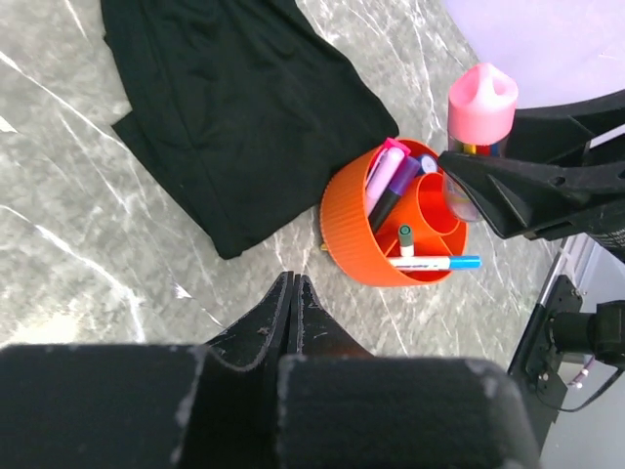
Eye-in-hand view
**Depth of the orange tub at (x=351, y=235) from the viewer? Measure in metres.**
About 0.365 metres.

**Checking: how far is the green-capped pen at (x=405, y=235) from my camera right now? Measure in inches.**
About 13.6 inches.

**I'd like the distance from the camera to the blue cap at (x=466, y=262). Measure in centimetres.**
About 37.3 centimetres.

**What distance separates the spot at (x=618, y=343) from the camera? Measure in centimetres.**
About 49.8 centimetres.

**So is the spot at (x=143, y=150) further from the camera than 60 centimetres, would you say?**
No.

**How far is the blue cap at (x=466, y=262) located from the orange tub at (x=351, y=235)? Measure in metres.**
About 0.117 metres.

